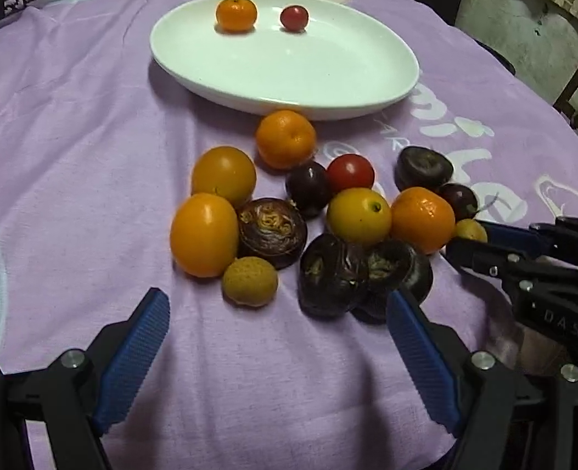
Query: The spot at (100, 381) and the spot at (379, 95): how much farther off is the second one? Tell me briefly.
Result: Estimated 20.7cm.
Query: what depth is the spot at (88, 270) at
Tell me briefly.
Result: Its depth is about 15.7cm.
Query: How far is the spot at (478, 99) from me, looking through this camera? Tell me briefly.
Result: Somewhere near 32.1cm.
